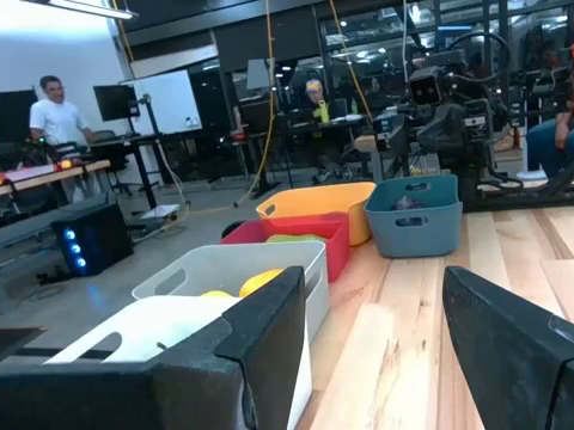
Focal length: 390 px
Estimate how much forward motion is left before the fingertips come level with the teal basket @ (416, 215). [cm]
Approximately 41.7 centimetres.
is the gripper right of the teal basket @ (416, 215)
no
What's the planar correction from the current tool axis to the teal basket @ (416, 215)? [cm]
9.8 centimetres right and 12.6 centimetres down.
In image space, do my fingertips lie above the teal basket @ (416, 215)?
No.
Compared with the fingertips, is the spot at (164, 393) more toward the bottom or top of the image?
Bottom.
